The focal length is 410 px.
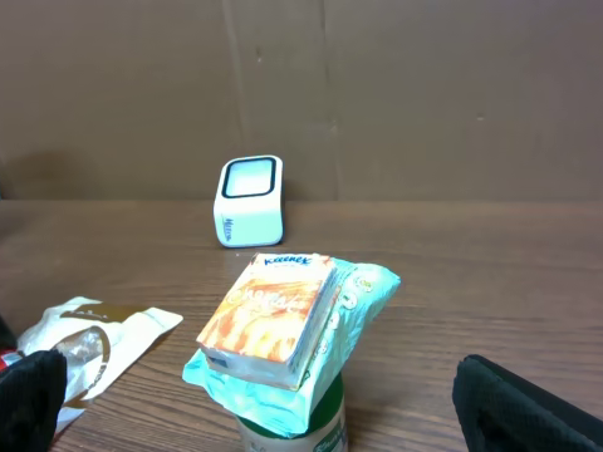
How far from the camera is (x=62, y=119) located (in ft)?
2.462

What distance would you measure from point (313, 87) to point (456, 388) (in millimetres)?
544

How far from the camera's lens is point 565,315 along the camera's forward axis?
1.221 feet

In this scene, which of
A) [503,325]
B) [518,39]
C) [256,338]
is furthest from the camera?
[518,39]

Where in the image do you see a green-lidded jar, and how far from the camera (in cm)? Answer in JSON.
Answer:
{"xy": [331, 412], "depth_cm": 22.3}

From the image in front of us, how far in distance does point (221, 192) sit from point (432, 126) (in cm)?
30.0

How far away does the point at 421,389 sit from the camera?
0.314 meters

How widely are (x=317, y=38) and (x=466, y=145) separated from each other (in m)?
0.248

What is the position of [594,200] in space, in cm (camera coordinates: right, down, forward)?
(37.4, -3.3, 55.8)

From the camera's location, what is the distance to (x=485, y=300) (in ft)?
1.314

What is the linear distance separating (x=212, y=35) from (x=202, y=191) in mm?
264

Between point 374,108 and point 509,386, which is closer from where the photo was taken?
point 509,386

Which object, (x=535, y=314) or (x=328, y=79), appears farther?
(x=328, y=79)

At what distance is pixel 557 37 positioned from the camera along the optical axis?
489 millimetres

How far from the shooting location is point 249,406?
201 millimetres

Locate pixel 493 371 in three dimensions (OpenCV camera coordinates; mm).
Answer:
(38, 29, 86)

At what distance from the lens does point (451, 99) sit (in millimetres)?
548

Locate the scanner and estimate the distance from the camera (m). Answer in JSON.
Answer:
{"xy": [249, 200], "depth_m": 0.526}

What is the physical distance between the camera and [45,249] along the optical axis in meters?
0.608
